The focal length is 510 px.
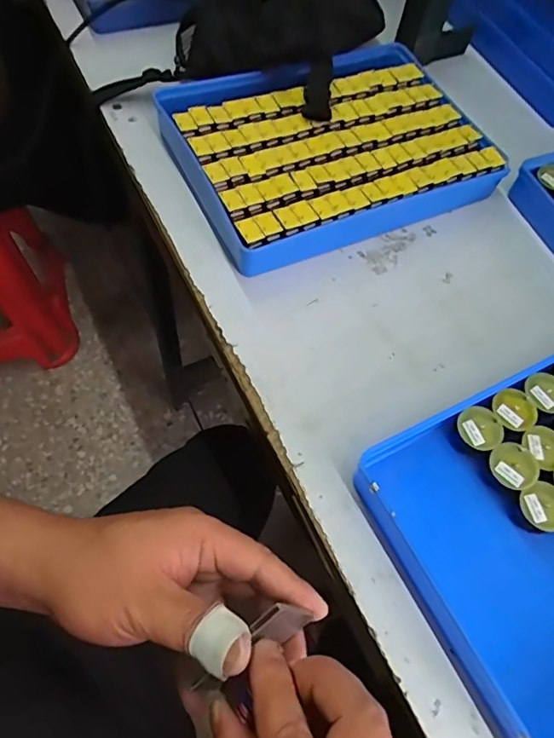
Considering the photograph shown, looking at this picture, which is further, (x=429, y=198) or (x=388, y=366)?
(x=429, y=198)

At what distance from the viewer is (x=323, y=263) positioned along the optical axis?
493 mm

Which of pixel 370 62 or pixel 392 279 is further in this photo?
pixel 370 62

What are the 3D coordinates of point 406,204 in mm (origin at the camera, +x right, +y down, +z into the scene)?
(129, -163, 504)

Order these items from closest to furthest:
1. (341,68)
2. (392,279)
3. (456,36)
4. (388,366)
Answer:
1. (388,366)
2. (392,279)
3. (341,68)
4. (456,36)

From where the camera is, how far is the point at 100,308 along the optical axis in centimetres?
131.7

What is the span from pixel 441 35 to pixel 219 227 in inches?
16.83

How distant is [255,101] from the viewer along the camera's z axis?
0.528 m

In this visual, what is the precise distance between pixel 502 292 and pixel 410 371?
0.145 metres

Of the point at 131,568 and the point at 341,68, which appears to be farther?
the point at 341,68

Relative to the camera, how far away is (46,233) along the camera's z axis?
1317 millimetres

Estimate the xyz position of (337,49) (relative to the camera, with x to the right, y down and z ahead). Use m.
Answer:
(0.069, -0.360, 0.572)

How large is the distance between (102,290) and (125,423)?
1.217 feet

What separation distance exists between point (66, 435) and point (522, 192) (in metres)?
1.026

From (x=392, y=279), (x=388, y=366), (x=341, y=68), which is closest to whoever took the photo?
(x=388, y=366)

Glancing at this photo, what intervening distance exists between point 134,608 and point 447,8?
0.707 metres

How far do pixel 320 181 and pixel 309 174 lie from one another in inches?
0.50

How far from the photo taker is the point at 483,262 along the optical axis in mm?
522

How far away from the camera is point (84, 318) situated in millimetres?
1310

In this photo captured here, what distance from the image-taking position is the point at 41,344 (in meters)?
1.170

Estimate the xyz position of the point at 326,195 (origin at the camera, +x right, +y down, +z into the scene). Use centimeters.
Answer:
(4.6, -16.4, 47.8)

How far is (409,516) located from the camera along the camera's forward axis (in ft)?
1.272

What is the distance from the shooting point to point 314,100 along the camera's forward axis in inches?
20.46
